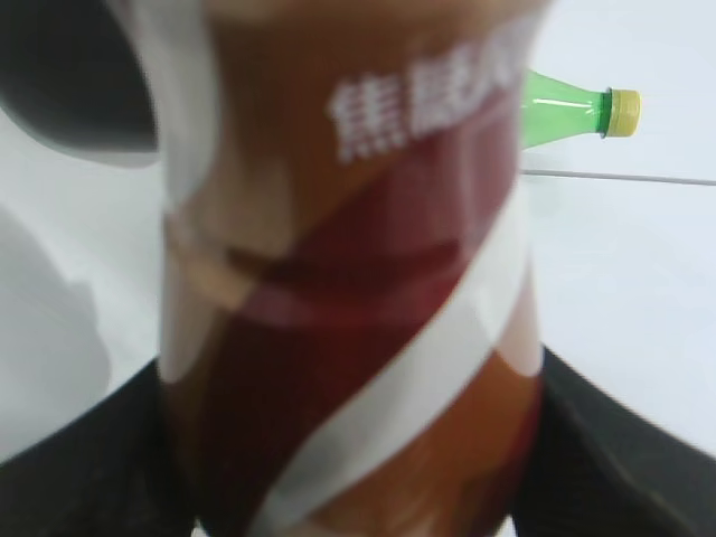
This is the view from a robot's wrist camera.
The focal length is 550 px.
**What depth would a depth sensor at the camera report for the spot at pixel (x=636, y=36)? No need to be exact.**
310 mm or so.

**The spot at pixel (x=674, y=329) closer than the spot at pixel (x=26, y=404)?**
no

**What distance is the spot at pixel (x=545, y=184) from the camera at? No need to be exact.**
It's about 295 mm away.

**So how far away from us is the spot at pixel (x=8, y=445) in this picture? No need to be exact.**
The camera is 170 mm from the spot at pixel (x=8, y=445).

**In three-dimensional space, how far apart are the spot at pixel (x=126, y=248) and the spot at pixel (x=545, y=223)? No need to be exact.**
Best guess: 205 mm.

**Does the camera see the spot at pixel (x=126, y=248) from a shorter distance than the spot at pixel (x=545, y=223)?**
yes

